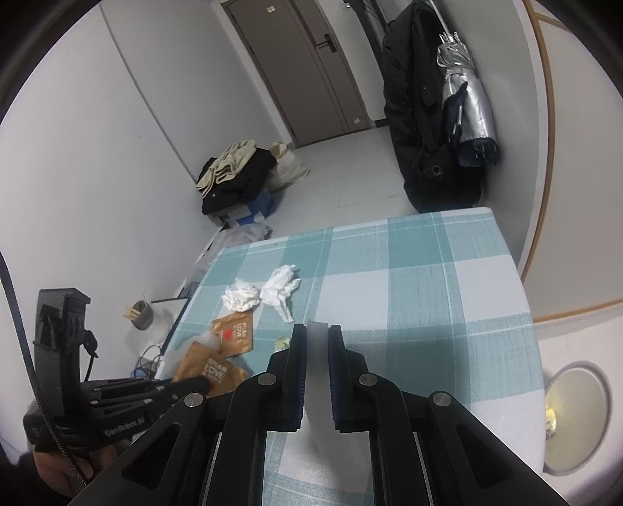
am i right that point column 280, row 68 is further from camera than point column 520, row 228 yes
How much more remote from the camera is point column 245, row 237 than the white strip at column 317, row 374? 943 mm
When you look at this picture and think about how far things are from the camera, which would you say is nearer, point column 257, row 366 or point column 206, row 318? point column 257, row 366
